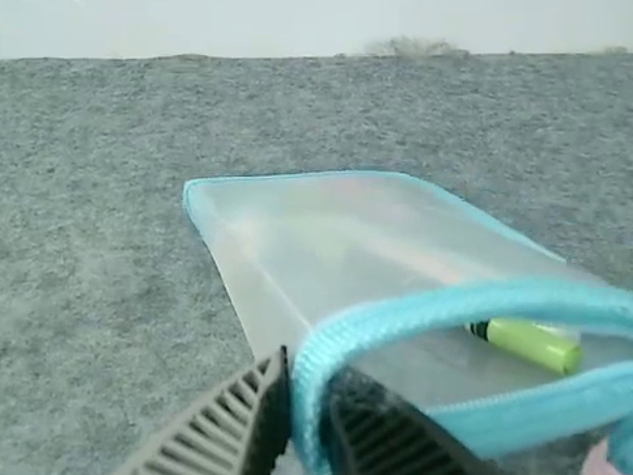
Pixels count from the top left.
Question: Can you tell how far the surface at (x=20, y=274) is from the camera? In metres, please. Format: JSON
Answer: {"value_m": 0.313}

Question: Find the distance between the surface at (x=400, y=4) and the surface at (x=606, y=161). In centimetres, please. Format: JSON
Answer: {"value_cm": 19.7}

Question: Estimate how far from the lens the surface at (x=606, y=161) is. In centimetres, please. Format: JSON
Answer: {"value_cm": 37.1}

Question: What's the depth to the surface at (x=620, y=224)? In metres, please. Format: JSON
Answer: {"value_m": 0.326}

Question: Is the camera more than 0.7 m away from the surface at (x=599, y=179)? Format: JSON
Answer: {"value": false}

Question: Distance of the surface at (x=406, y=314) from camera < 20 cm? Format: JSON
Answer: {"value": true}

